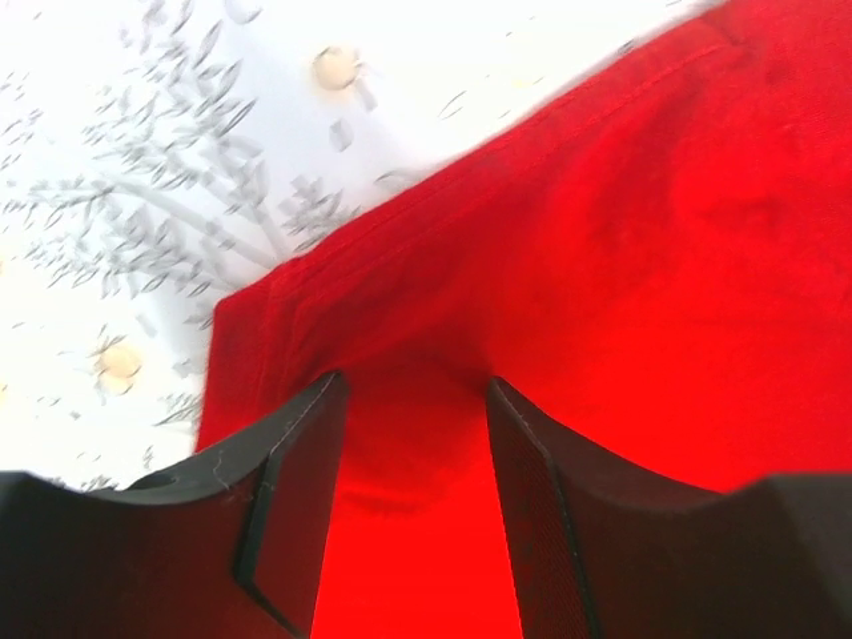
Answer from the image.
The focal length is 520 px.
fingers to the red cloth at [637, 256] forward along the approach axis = 2.0 centimeters.
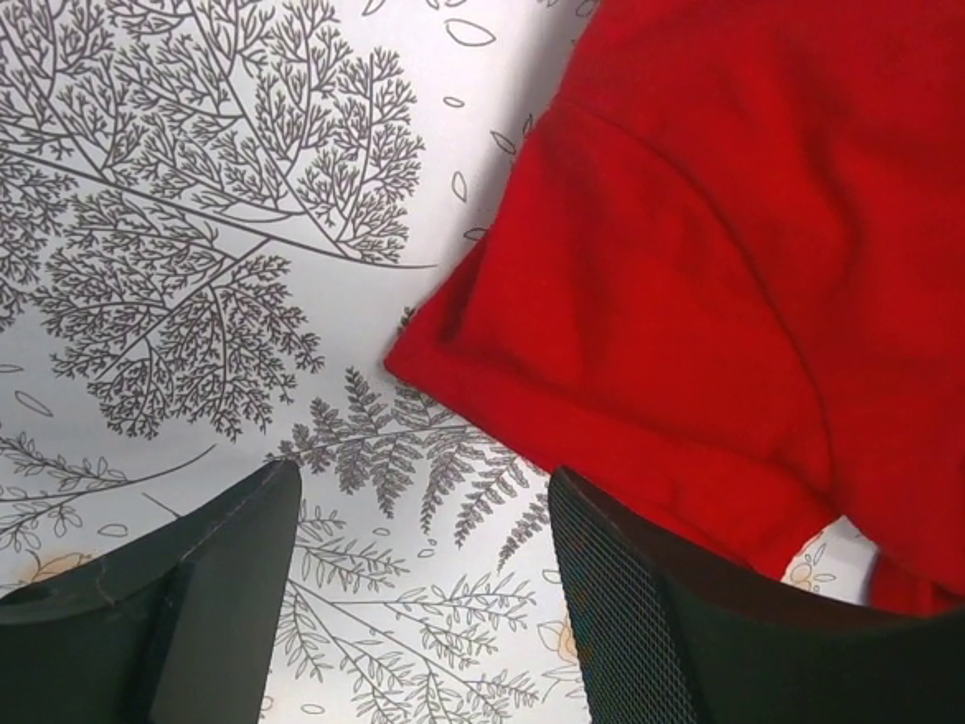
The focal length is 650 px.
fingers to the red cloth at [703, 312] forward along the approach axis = 4.2 centimeters.
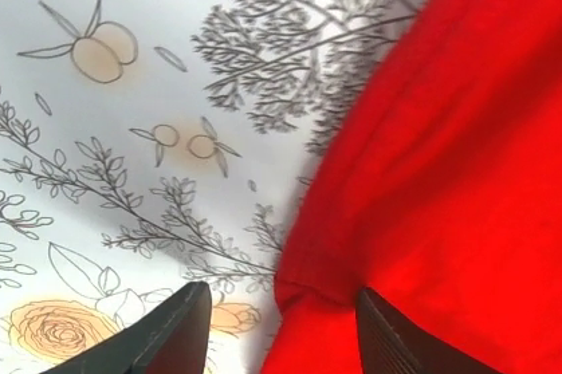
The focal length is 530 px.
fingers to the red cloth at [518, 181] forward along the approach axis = 1.1 centimeters.
